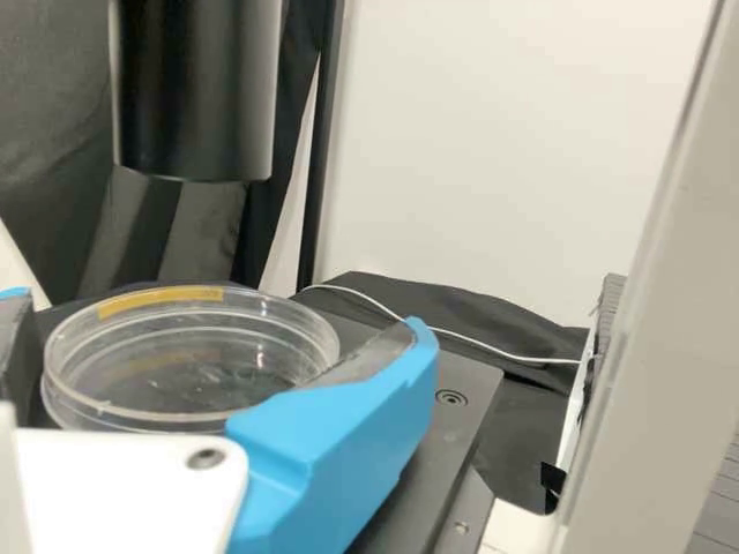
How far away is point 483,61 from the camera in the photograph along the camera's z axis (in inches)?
35.38

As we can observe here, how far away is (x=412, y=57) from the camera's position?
0.951 metres

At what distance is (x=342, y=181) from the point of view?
109.7 centimetres

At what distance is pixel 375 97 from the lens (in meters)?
1.005

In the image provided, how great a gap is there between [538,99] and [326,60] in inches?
16.00

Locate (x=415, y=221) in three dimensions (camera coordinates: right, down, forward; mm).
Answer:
(93, -111, 1049)

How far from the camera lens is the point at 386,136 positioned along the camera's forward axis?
102.1 centimetres

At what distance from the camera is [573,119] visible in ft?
2.838

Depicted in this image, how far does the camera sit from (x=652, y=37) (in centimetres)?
78.3

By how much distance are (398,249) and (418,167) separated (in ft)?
0.575

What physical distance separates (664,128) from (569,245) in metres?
0.233

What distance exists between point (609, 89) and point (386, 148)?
1.319ft

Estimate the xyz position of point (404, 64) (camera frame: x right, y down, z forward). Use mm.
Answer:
(65, -391, 962)

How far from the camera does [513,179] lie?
0.937 m

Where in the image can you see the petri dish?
[191,364]
